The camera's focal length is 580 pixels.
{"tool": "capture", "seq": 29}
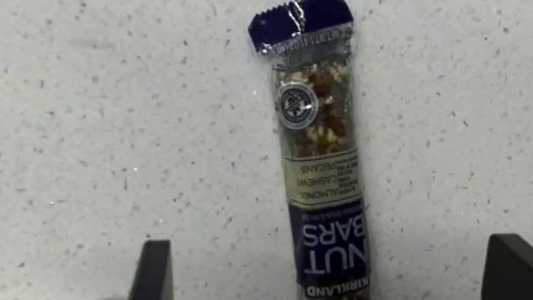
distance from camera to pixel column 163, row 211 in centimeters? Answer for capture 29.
26.8 cm.
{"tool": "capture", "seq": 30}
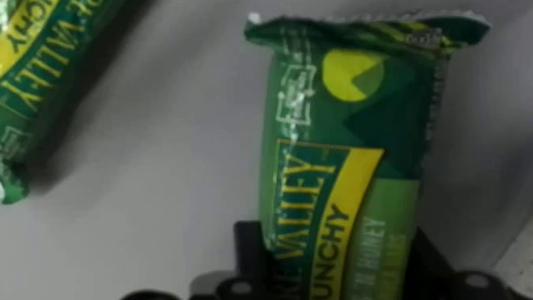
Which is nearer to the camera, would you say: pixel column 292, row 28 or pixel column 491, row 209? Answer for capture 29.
The nearer one is pixel column 292, row 28.
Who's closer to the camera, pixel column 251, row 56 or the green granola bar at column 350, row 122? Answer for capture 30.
The green granola bar at column 350, row 122 is in front.
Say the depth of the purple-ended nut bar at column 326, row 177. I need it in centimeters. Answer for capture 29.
The camera is 26.2 cm from the purple-ended nut bar at column 326, row 177.
